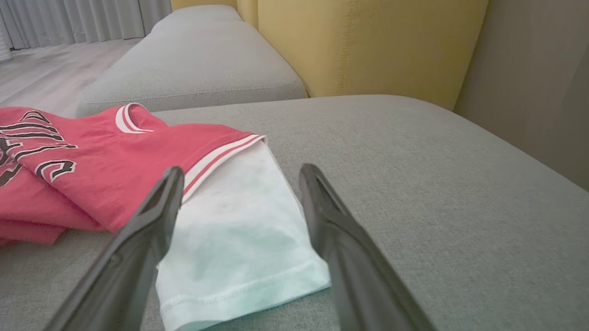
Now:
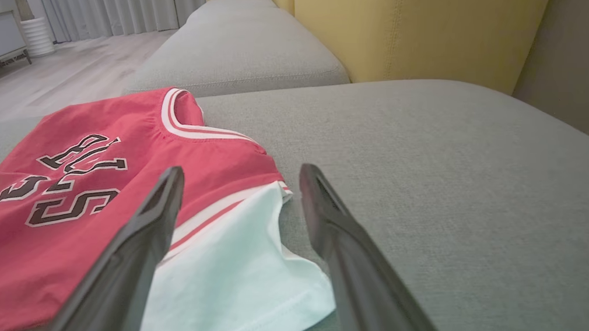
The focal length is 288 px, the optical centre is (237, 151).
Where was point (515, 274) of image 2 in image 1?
[441, 286]
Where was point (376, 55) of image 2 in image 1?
[330, 71]
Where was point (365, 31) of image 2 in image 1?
[320, 47]
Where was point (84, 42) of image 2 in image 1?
[44, 49]
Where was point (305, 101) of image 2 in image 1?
[259, 116]
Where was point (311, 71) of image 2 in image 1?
[270, 85]
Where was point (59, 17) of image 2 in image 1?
[17, 23]
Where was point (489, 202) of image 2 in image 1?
[421, 216]
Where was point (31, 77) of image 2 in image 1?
out of view
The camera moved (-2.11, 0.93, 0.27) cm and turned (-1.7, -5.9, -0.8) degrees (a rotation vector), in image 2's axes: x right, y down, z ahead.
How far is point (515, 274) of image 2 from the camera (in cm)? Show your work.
Same point in image 1: (441, 286)
Lens distortion: too large to triangulate
Depth by eye ≈ 17.0 cm
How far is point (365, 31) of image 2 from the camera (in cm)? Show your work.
Same point in image 1: (320, 47)
Lens distortion: small
With the camera's turn undone = (320, 47) rotated by (1.7, 5.9, 0.8) degrees = (356, 35)
Parallax in x = 356 - 365 = -9 px, too small to triangulate
Depth by eye ≈ 62.0 cm
